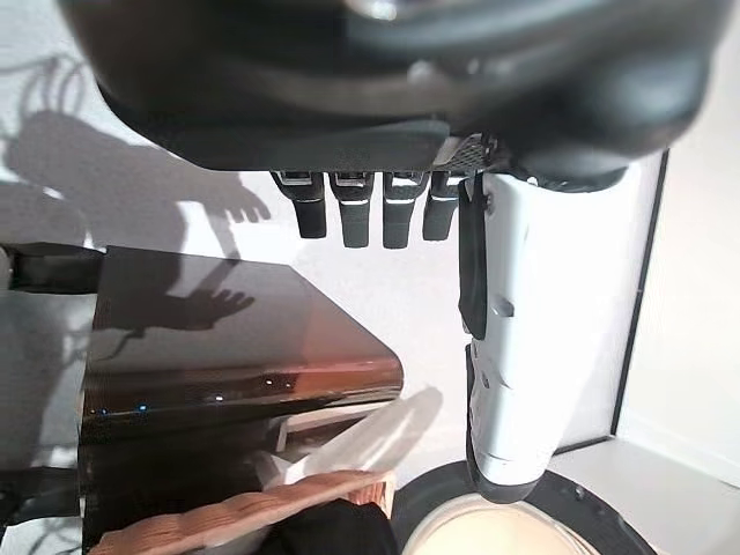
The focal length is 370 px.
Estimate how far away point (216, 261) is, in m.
0.58
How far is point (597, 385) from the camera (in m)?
1.41
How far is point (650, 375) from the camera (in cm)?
141.8
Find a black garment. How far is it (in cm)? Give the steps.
Pixel: (340, 526)
Endpoints: (273, 527), (390, 527)
Size in pixels = 390 − 273 = 117 px
Physical size ≈ 9.7 cm
Distance = focal length × physical size / size in pixels = 370 × 9.7 / 117 = 30.7 cm
